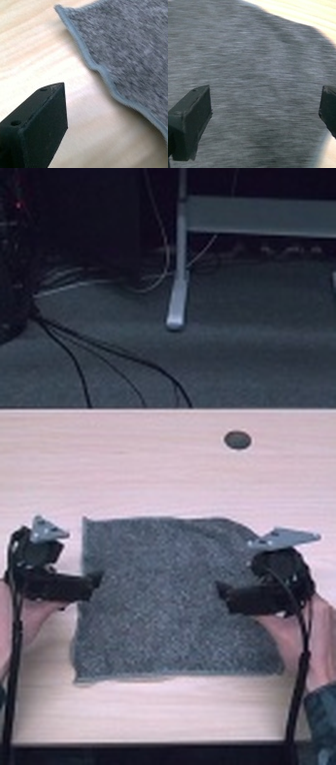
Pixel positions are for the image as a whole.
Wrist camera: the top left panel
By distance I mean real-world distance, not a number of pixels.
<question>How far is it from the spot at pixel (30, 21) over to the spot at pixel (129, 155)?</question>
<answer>12.8 centimetres</answer>
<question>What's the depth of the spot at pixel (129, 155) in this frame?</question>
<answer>12.5 centimetres</answer>
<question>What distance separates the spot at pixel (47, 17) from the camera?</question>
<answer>17.9 centimetres</answer>
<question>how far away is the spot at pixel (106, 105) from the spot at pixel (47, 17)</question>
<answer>8.9 centimetres</answer>
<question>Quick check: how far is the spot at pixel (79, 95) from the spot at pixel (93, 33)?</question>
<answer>5.3 centimetres</answer>
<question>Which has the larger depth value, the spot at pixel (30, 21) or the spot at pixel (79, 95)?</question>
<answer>The spot at pixel (30, 21)</answer>
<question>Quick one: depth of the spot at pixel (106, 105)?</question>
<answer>14.1 centimetres</answer>
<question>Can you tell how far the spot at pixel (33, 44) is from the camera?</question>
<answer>16.9 centimetres</answer>
